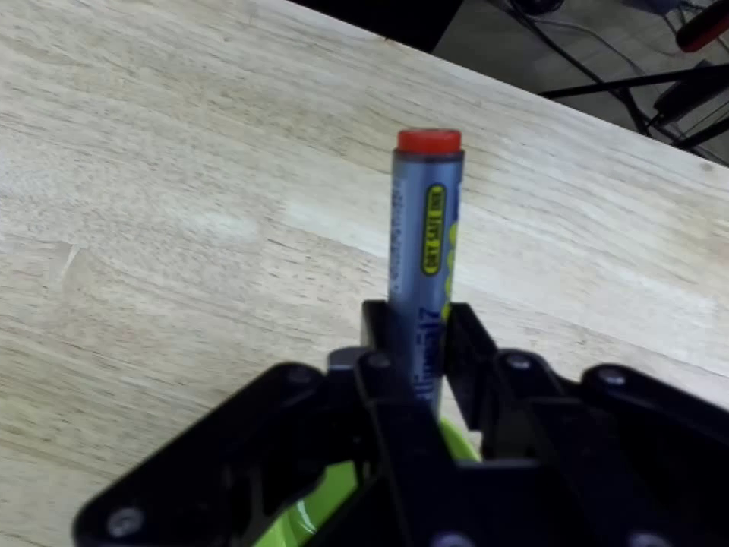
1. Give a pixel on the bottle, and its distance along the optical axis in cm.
The camera can't see the bottle from here.
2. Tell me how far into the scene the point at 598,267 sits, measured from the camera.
That's 36.5 centimeters.
